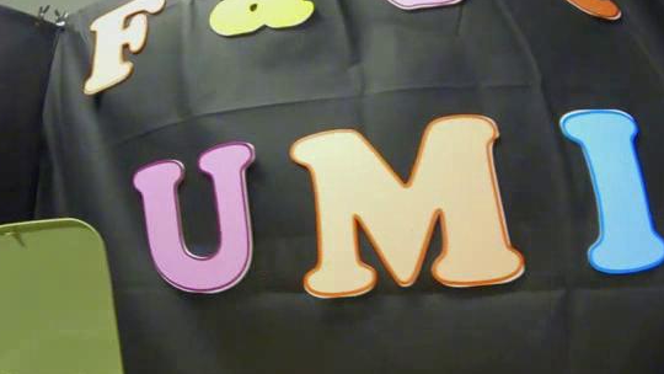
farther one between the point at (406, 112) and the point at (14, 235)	the point at (406, 112)
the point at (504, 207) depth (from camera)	24 inches
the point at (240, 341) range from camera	27 inches
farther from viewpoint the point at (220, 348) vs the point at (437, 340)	the point at (220, 348)
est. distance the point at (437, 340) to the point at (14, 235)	23 inches
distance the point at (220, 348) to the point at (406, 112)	24 inches
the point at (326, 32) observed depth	30 inches
